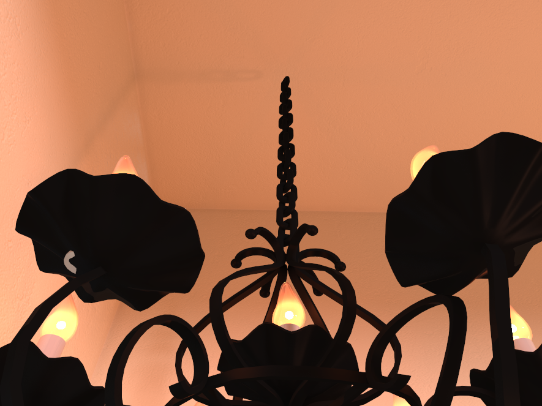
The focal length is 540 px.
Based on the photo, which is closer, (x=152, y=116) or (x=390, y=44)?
(x=390, y=44)

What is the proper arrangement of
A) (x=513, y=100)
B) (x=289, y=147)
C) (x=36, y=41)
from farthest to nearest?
(x=513, y=100) > (x=289, y=147) > (x=36, y=41)

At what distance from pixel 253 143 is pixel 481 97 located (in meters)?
0.57

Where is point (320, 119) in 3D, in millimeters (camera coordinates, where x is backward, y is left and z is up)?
(-1368, -124, 208)

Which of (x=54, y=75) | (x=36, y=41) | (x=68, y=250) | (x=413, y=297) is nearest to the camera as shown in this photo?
(x=68, y=250)

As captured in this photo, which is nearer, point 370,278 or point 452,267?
point 452,267

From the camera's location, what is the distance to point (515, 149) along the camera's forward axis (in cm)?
35

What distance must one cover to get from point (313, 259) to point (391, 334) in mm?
932

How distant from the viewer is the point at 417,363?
106 cm

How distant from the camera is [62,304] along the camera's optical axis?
1.96 feet

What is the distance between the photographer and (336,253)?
136 cm

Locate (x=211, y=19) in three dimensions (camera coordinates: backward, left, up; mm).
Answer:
(-1236, 133, 410)

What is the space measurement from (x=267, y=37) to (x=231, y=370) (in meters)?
0.99

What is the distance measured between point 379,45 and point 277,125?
1.02 feet

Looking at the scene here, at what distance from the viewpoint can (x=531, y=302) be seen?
1219 mm

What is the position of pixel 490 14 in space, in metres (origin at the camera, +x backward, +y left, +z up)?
(-1.22, -0.49, 0.42)

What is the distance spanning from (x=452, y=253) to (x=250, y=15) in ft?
3.27

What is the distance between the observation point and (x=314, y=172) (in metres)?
1.46

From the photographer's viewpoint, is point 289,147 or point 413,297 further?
point 413,297

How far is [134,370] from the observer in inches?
41.0

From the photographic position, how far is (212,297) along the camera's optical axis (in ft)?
1.65

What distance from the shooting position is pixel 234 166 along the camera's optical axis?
1453mm

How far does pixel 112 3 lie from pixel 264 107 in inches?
16.2
